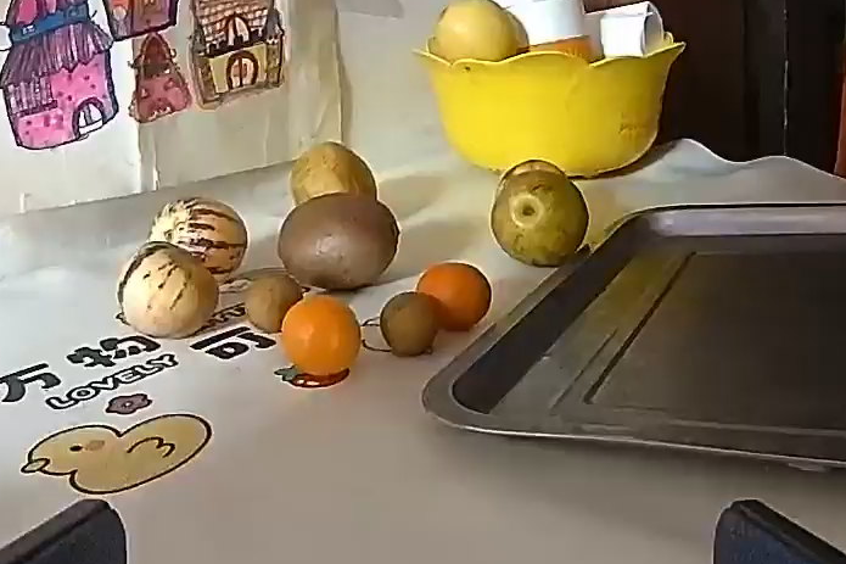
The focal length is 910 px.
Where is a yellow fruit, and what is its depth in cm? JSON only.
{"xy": [474, 29], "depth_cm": 61.1}
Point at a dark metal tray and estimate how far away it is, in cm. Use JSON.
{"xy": [727, 340], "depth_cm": 37.3}
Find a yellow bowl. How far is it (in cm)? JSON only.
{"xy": [550, 109], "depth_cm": 62.2}
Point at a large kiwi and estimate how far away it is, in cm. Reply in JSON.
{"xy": [340, 243], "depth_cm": 45.6}
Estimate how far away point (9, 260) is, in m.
0.521
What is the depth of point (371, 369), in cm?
37.9
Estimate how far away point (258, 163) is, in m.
0.641
